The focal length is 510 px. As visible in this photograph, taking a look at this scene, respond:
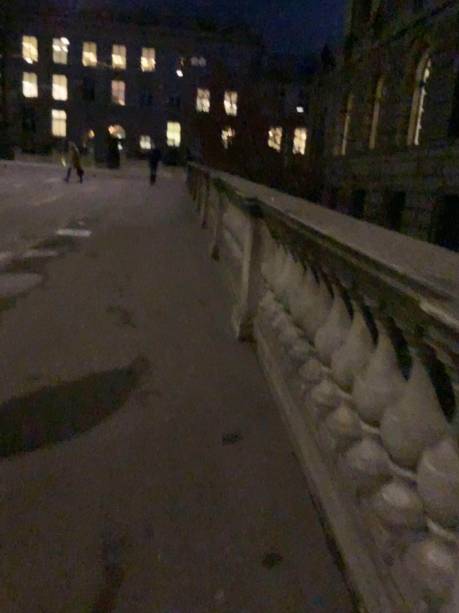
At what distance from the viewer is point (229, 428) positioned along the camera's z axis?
2.56 m

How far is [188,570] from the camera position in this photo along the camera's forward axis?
1.65 metres

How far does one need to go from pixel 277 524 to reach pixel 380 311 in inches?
34.9

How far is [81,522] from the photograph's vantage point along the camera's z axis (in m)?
1.85

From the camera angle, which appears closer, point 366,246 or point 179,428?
point 366,246

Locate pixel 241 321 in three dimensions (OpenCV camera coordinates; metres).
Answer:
(0.10, 0.16, 3.84)

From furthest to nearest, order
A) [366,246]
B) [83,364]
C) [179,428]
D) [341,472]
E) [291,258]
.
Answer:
[83,364]
[291,258]
[179,428]
[341,472]
[366,246]

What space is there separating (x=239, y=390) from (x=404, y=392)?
156 cm

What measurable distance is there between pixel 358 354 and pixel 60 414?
61.9 inches

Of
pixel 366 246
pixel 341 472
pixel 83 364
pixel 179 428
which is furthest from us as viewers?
pixel 83 364

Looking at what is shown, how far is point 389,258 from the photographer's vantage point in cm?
134

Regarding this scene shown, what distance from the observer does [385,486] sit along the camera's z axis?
1.62m

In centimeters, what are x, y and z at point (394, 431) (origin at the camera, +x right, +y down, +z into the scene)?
(49, 39, 152)

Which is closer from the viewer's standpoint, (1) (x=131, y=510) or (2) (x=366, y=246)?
(2) (x=366, y=246)

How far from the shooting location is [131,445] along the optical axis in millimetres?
2369

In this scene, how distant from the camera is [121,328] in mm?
3924

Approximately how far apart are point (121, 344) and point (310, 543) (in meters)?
2.15

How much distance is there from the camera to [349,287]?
187 centimetres

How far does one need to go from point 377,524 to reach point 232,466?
812mm

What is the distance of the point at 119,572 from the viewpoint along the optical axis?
1626mm

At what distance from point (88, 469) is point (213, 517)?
1.95ft

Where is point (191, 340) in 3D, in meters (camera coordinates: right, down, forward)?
(-0.27, 0.30, 3.76)

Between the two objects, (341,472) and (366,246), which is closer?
(366,246)
